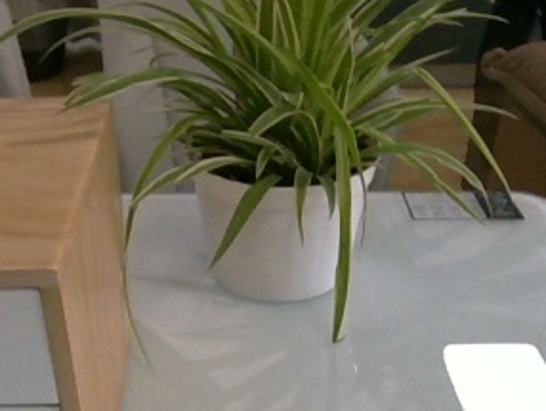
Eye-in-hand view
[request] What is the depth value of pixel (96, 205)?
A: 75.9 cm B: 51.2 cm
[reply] B
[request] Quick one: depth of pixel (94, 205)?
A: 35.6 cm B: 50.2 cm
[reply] B
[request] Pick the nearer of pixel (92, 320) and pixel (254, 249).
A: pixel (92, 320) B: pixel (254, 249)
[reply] A
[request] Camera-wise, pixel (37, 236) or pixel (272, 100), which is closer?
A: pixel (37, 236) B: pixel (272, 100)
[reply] A
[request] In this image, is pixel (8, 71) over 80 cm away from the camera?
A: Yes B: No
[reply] A
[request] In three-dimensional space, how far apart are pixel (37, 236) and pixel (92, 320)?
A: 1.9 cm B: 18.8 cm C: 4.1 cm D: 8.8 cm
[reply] D
